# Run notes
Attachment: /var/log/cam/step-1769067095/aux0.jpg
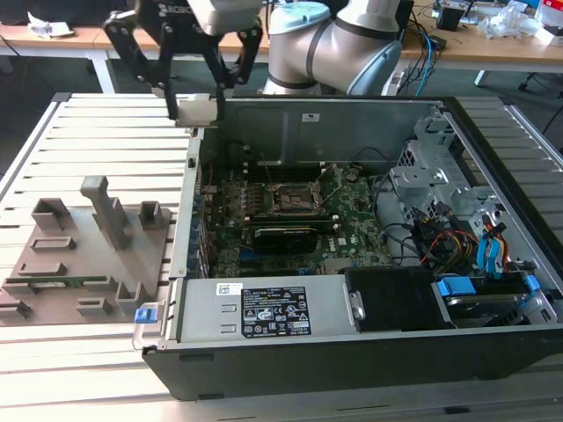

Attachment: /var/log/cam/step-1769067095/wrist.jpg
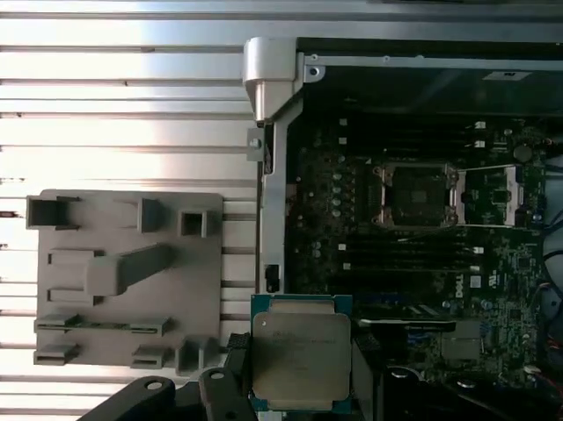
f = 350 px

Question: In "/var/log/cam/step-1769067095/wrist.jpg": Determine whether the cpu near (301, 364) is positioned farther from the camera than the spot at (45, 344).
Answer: nope

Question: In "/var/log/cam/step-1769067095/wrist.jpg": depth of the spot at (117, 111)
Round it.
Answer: 16 inches

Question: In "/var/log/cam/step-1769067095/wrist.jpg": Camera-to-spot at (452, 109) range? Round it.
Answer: 15 inches

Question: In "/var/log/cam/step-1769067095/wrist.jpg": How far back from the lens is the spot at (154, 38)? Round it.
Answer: 16 inches

